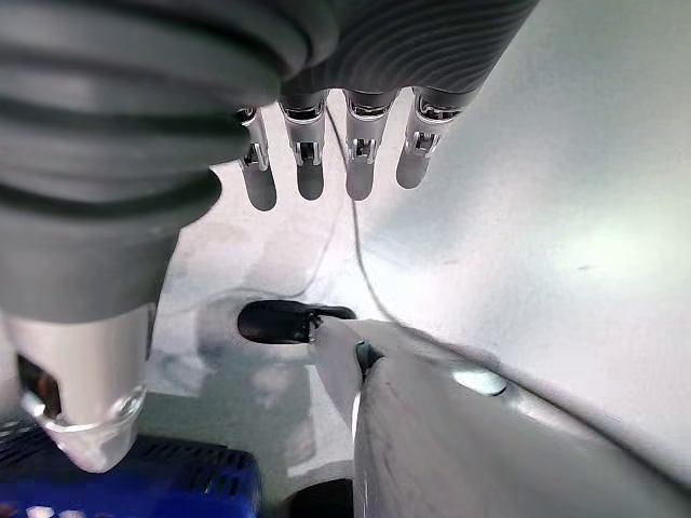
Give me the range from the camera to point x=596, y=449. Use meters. 0.085 m
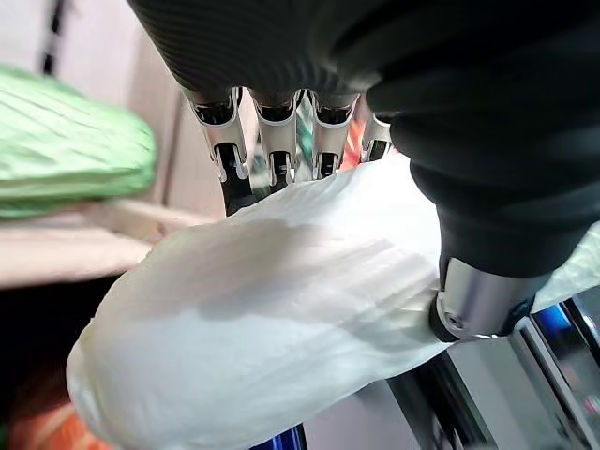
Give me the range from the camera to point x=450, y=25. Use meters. 0.039 m
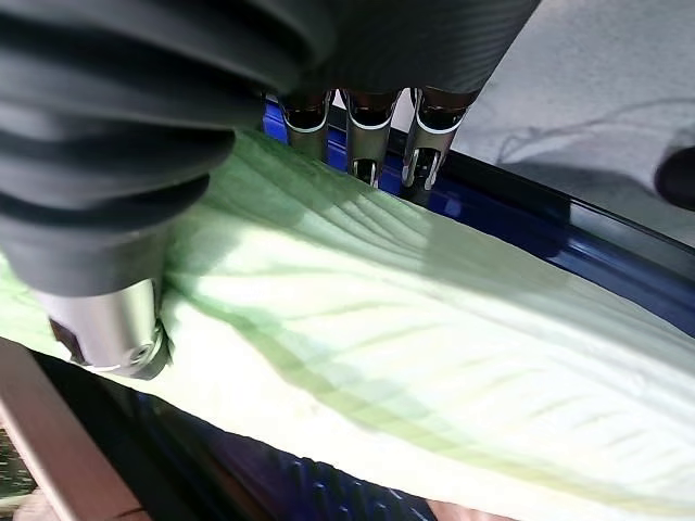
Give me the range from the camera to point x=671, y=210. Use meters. 0.432 m
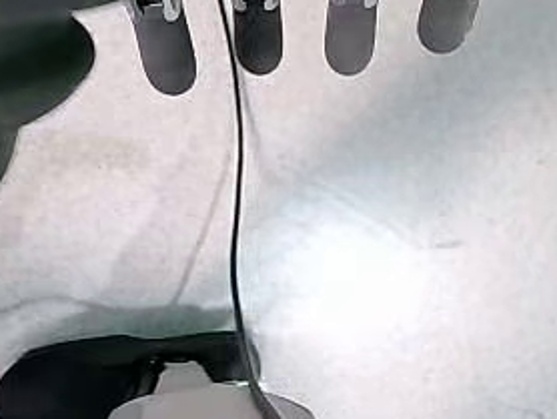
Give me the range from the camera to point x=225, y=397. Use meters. 0.286 m
